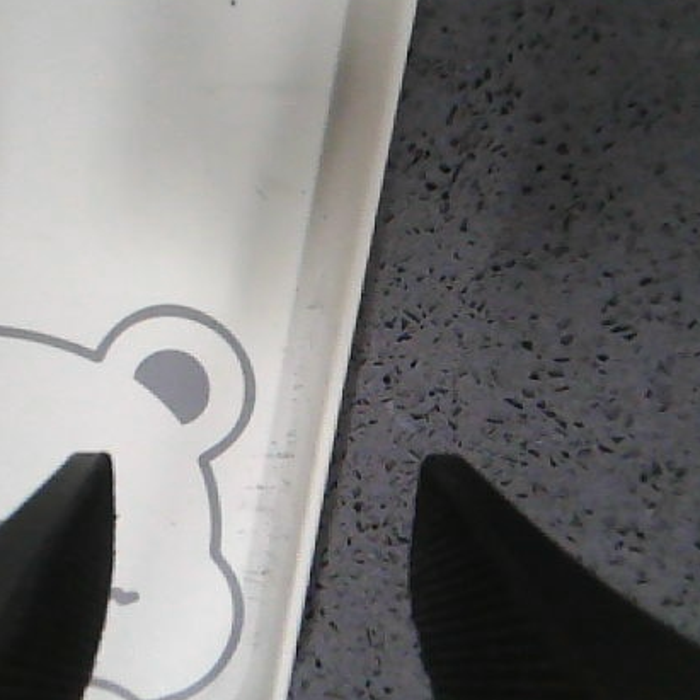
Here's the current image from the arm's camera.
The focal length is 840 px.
Tell me how far the end effector's fingertips are from the tray at column 86, row 152. Round it.
0.10 m
